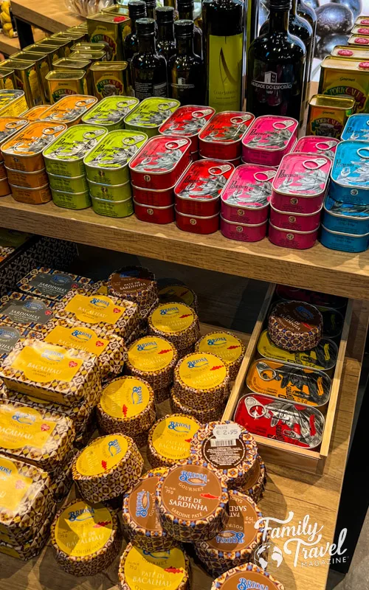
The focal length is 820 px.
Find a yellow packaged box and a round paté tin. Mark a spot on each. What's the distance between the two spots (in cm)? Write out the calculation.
Yellow packaged box: at (99, 313), depth ≈ 99.5 cm
Round paté tin: at (145, 515), depth ≈ 82.7 cm
Gap across the image ≈ 21.0 cm
Depth gap = 99.5 − 82.7 = 16.8 cm
Total distance = √(gap across the image² + depth gap²) = √(21.0² + 16.8²) = 26.9 cm
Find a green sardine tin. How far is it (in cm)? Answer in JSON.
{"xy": [72, 150], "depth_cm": 93.8}
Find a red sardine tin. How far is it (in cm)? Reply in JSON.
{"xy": [280, 420], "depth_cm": 93.0}
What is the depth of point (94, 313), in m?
0.99
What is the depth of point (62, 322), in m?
0.97
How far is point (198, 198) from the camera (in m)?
0.88
